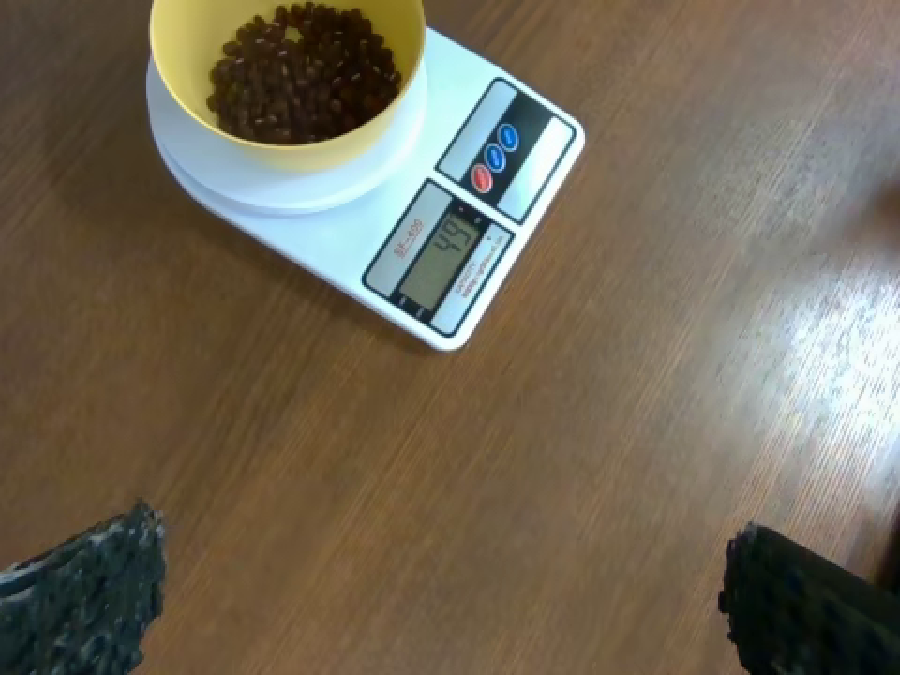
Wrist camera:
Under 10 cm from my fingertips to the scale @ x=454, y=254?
Nope.
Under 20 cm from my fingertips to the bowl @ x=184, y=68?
Nope.
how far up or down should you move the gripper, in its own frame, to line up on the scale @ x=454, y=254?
2.9 cm down.
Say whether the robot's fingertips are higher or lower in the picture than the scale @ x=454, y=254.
Lower.
